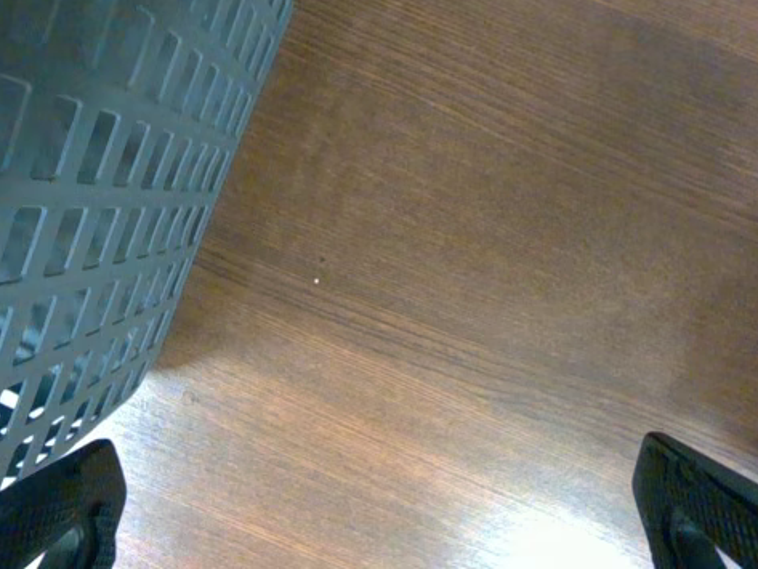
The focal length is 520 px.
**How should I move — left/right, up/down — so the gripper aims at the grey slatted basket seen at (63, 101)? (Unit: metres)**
For the TCP to aim directly at the grey slatted basket seen at (63, 101), the required in-plane correction is 0.095 m left and 0.053 m up.

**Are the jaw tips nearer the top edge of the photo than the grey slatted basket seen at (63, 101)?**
No.

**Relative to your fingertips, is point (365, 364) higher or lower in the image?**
Point (365, 364) is higher in the image.

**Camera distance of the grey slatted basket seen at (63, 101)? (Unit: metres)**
In camera coordinates, the grey slatted basket seen at (63, 101) has a depth of 0.154 m.

